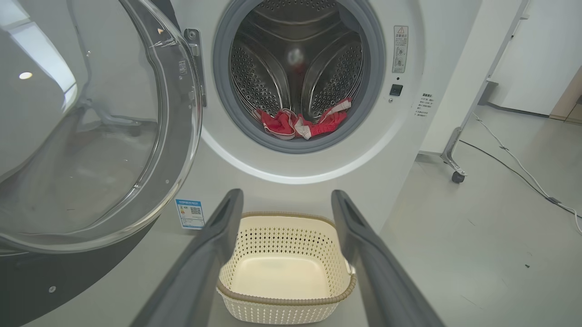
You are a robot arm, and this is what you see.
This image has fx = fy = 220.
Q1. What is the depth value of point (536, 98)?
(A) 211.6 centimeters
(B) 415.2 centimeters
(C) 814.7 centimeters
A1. (A)

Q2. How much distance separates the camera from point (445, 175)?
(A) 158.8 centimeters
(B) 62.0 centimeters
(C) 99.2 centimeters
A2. (C)

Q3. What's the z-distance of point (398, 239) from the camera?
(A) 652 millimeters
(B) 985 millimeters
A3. (A)

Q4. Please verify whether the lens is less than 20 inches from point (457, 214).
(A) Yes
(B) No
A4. (B)

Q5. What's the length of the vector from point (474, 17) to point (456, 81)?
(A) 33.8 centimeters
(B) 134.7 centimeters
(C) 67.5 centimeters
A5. (C)

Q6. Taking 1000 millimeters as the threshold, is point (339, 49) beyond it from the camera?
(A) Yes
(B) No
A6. (B)

